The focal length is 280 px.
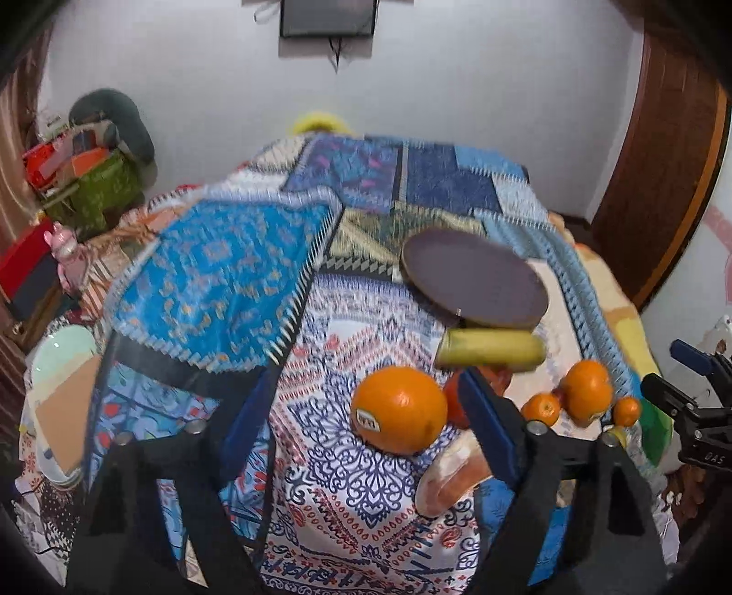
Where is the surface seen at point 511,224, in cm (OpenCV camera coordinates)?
(27.2, -13.3, 46.9)

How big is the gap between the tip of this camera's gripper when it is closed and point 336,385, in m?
0.107

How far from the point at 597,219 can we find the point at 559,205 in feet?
1.336

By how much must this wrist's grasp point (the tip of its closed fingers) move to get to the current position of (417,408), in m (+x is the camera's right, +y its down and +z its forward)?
(0.032, 0.036, 0.034)

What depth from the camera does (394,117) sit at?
1174 millimetres

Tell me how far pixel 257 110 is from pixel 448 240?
1.204 m

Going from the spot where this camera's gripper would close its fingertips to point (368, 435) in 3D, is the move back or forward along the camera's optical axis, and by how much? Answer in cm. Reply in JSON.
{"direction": "forward", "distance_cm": 4.4}

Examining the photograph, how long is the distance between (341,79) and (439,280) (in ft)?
3.931

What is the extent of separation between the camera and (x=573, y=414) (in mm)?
202

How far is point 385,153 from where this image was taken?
57.2 cm

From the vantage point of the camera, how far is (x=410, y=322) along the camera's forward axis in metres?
0.277

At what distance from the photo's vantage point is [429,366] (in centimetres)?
24.8

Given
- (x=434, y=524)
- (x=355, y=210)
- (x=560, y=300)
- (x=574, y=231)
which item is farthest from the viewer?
(x=574, y=231)

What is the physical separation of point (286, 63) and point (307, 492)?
55.91 inches

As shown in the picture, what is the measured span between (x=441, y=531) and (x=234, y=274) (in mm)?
296

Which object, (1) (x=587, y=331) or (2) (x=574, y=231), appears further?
(2) (x=574, y=231)

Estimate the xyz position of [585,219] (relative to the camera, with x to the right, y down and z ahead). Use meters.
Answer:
(1.831, -0.630, 1.761)

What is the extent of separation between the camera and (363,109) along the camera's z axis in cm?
112.7

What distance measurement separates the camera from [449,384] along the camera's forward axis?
0.675ft

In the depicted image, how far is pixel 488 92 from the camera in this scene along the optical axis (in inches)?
42.50

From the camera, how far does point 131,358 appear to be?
0.645 feet

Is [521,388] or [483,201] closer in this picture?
[521,388]

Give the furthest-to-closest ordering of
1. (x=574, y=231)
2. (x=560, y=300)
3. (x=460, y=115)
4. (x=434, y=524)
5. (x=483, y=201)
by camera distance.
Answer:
(x=574, y=231) > (x=460, y=115) > (x=483, y=201) > (x=560, y=300) > (x=434, y=524)

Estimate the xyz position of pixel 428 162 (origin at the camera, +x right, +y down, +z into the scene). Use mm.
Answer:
(141, -303, 581)

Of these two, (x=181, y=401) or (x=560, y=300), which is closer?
(x=181, y=401)

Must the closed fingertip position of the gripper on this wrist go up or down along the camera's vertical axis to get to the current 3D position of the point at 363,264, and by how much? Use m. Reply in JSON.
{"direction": "up", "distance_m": 0.070}

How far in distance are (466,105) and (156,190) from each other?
1739 mm
